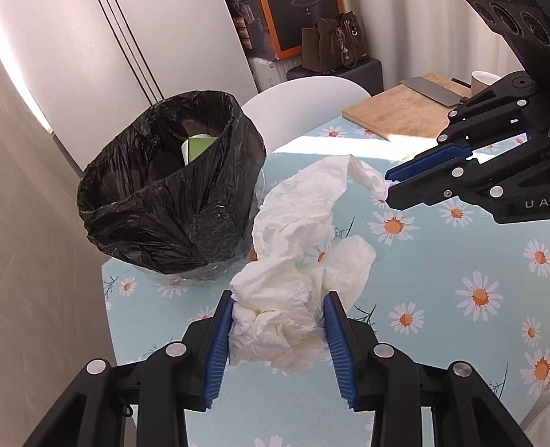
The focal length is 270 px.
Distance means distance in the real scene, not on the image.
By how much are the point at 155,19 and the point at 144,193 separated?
1.166 metres

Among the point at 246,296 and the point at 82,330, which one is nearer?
the point at 246,296

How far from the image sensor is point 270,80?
3.970 feet

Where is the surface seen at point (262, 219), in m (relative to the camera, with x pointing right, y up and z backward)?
(-0.007, 0.002, -0.143)

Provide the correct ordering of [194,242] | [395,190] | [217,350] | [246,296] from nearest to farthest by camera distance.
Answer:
[217,350]
[246,296]
[395,190]
[194,242]

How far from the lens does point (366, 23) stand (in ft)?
3.088

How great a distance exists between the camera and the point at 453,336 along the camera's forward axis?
0.236m

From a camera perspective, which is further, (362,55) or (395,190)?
(362,55)

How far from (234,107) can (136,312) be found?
32.7 centimetres

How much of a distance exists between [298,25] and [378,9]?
1.187 feet

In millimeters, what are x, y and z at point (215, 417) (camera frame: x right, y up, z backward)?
(-68, -219, -248)

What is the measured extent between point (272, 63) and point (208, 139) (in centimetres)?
98.1

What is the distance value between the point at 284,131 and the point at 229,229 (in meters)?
0.381

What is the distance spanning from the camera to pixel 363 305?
11.58 inches

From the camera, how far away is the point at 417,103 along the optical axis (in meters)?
0.504

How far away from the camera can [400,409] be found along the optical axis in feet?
0.164

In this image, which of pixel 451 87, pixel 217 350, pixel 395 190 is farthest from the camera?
pixel 451 87

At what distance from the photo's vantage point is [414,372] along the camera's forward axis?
0.204 ft

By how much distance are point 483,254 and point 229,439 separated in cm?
38.5

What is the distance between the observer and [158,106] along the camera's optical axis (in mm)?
364

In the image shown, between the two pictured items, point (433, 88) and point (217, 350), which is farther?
point (433, 88)

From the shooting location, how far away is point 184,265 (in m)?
0.280

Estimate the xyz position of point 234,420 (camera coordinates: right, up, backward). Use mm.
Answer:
(-46, -217, -242)
